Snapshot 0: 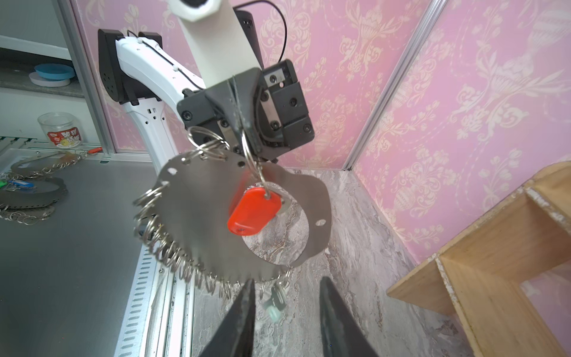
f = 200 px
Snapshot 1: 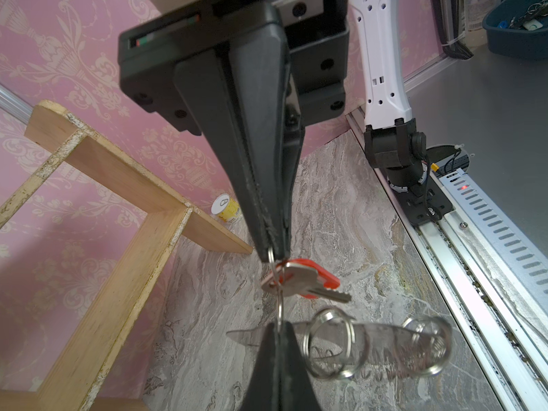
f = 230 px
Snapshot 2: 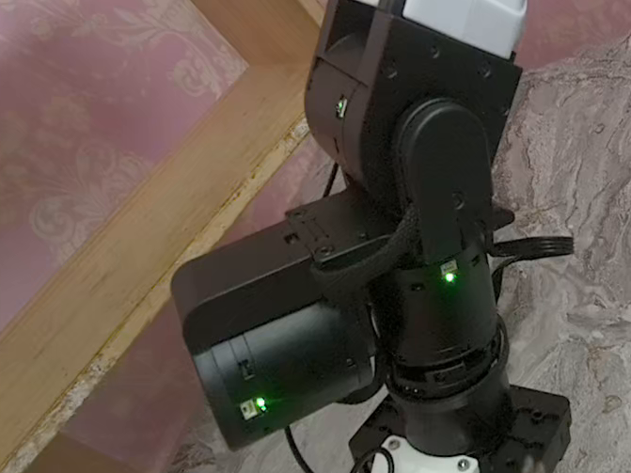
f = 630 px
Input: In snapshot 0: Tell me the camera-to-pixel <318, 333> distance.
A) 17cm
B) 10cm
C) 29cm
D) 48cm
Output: D) 48cm
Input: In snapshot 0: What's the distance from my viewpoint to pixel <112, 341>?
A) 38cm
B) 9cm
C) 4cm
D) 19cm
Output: A) 38cm
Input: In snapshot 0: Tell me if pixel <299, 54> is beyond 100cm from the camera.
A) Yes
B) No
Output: B) No
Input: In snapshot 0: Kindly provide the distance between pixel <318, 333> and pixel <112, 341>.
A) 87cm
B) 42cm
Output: B) 42cm
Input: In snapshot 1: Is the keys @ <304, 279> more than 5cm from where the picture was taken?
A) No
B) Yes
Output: B) Yes
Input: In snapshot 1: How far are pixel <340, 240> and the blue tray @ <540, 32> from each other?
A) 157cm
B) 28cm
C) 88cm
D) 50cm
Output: D) 50cm
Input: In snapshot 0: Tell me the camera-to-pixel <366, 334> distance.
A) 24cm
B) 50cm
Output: B) 50cm
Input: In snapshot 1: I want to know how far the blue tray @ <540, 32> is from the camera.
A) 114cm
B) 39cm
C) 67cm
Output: B) 39cm
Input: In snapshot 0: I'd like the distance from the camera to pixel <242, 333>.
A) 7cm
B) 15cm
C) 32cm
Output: A) 7cm
